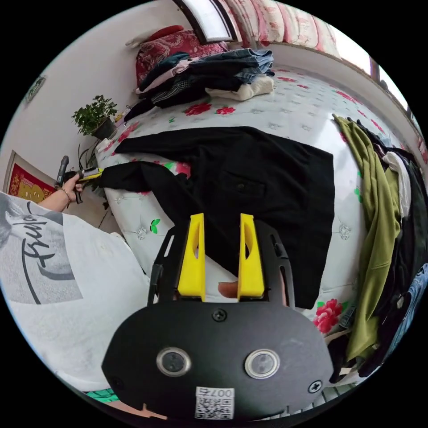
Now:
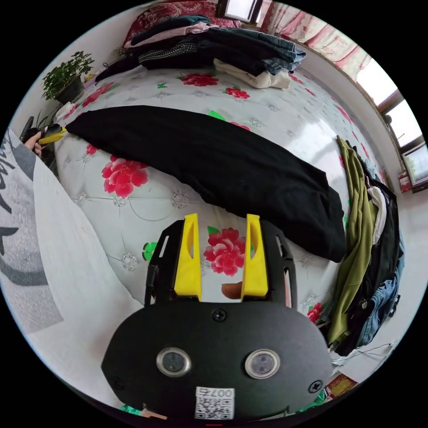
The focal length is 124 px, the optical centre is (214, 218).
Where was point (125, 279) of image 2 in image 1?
[136, 246]
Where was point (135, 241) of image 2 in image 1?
[147, 220]
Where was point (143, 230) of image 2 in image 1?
[153, 212]
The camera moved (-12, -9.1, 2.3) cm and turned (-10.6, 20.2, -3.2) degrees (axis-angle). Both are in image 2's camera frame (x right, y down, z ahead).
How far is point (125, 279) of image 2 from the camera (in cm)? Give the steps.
In image 1: (136, 246)
Lens distortion: too large to triangulate
Depth ≈ 16.6 cm
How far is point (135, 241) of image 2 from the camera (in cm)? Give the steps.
In image 1: (147, 220)
Lens distortion: too large to triangulate
Depth ≈ 18.0 cm
